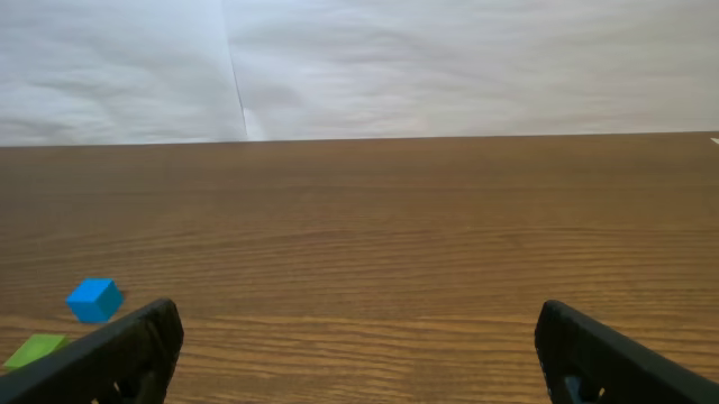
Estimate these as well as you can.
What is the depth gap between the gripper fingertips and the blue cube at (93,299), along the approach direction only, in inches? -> Approx. 6.1 inches.
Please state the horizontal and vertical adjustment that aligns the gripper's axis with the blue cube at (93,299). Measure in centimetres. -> 22.5 centimetres left, then 14.1 centimetres down.
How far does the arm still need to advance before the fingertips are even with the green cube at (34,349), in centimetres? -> Approx. 10.4 centimetres.
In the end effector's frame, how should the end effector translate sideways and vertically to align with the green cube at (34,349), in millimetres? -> 234 millimetres left, then 141 millimetres down.
